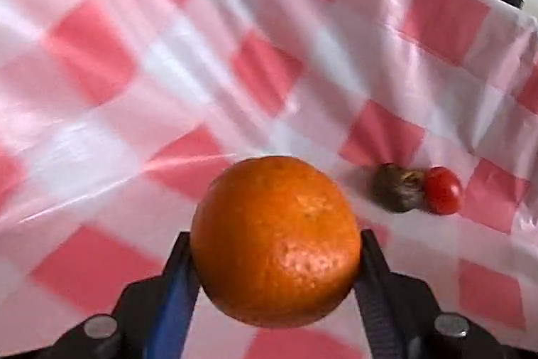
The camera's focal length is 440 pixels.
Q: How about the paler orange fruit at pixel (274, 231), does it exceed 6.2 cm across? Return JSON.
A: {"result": false}
